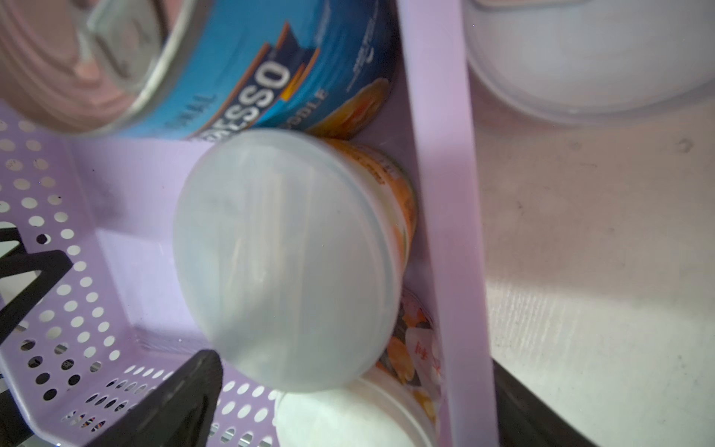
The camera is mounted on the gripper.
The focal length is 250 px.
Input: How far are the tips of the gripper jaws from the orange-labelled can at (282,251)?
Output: 53 millimetres.
